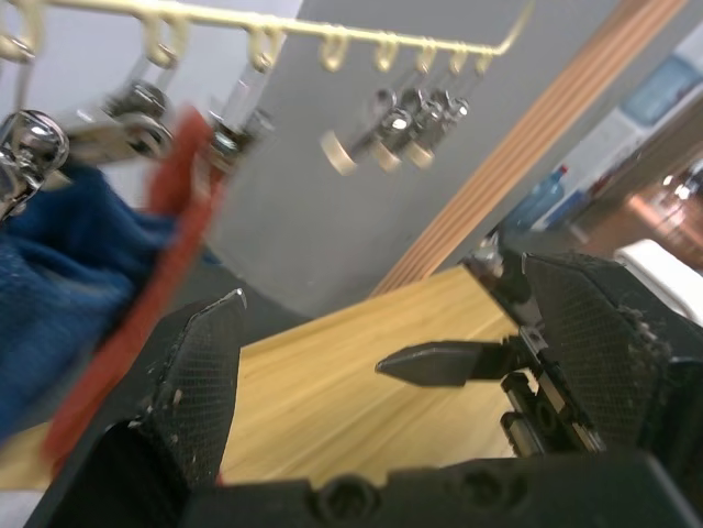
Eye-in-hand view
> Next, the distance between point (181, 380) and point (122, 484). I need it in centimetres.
1.7 cm
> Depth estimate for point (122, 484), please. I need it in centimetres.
6.4 cm
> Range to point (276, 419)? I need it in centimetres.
34.8 cm
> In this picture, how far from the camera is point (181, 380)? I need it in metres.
0.071 m
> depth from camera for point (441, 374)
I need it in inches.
9.0 in
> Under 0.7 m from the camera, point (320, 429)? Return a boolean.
true
